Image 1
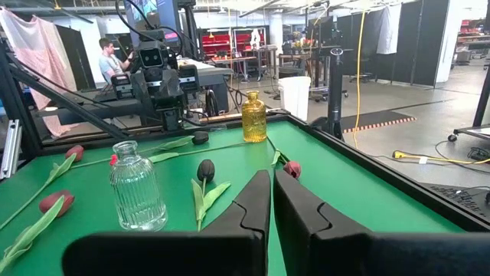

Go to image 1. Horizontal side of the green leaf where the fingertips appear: right
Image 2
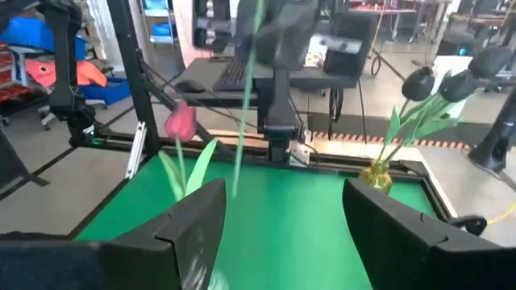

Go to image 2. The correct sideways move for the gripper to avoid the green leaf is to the left.
